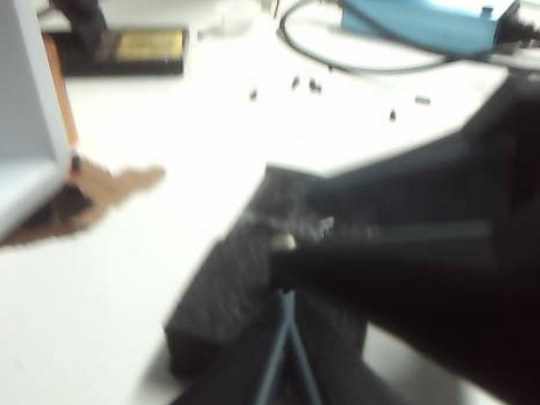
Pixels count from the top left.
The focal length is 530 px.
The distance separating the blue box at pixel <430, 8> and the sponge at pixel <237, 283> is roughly 33.4 cm.
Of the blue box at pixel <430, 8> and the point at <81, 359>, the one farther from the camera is the blue box at pixel <430, 8>.
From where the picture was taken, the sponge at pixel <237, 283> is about 20.1 cm away.
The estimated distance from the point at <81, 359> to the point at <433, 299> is 15.2 cm.
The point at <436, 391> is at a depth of 20.7 cm.
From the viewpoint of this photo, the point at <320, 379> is 7.5 cm away.
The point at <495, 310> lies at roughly 11.2 cm from the camera.
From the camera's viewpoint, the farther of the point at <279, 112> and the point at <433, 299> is the point at <279, 112>.
